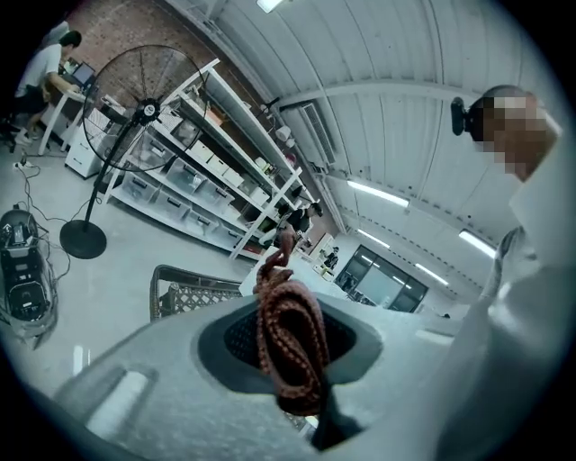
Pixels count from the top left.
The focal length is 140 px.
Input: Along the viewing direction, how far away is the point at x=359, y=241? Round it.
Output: It's roughly 5.7 m from the lens.
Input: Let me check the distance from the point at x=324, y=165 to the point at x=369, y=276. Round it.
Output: The distance is about 5.0 m.
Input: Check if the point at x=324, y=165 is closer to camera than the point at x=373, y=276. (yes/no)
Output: yes
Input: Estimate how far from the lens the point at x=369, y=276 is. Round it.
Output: 5.1 m from the camera.
